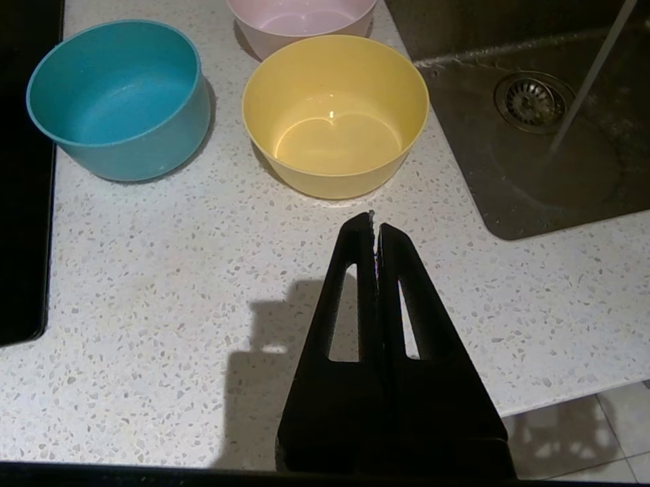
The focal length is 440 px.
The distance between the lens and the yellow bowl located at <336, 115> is 13 inches.
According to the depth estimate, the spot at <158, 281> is 11 inches from the camera.
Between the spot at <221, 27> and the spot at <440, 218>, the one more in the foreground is the spot at <440, 218>.
